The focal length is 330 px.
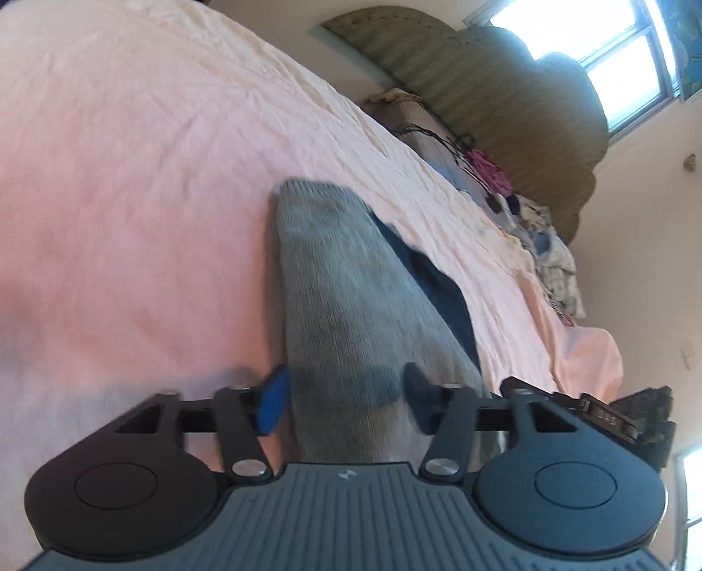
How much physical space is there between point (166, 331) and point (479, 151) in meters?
1.614

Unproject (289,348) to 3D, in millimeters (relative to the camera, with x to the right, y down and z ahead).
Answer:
(-30, 31, 173)

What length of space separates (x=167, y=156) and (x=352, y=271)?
0.151 metres

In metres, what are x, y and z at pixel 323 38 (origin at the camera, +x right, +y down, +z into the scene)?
(-0.086, -0.946, 0.958)

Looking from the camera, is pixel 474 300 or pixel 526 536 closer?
pixel 526 536

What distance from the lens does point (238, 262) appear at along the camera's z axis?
0.195 meters

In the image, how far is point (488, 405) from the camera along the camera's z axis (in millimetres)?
89

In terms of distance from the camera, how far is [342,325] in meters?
0.173

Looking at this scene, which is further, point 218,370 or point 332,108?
point 332,108

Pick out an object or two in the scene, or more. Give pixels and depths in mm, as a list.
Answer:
- green headboard (504, 96): 1147 mm
- grey sock (347, 298): 186 mm

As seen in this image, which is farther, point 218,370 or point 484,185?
point 484,185

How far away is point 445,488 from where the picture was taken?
0.053 metres

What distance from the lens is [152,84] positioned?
0.203 m

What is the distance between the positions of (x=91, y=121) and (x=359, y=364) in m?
0.234

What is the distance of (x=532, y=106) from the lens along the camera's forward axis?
46.13 inches

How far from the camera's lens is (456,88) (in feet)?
3.725

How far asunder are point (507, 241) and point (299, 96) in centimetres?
63.0

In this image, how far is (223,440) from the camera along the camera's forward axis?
0.069 m
